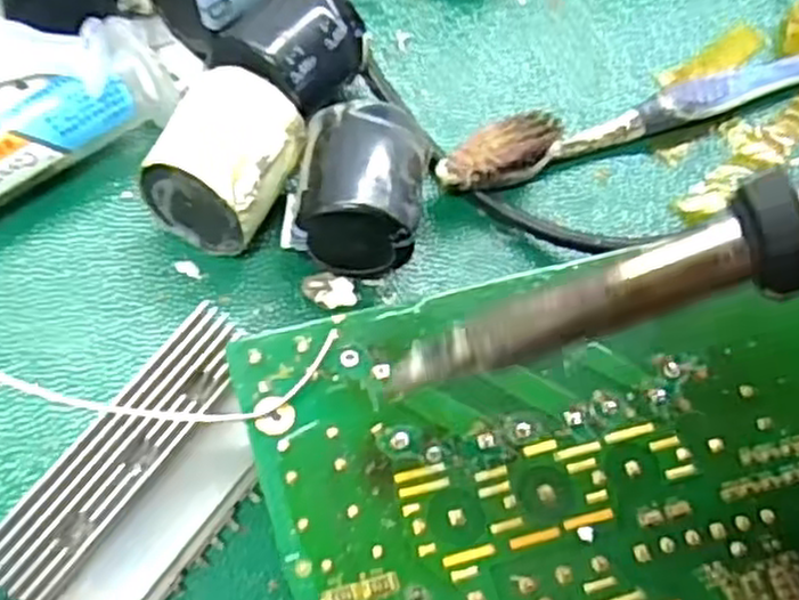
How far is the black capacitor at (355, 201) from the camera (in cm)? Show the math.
Endpoints: (362, 100), (362, 279)
Physical size ≈ 4.3 cm
Apparent size = 279 − 100 = 179 px
Focal length ≈ 850 px
Depth = focal length × physical size ÷ apparent size = 850 × 4.3 ÷ 179 = 20.4 cm
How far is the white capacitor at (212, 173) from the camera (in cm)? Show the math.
Endpoints: (267, 79), (173, 234)
Physical size ≈ 4.4 cm
Apparent size = √((267 − 173)² + (234 − 79)²) = 181 px
Depth = focal length × physical size ÷ apparent size = 850 × 4.4 ÷ 181 = 20.7 cm
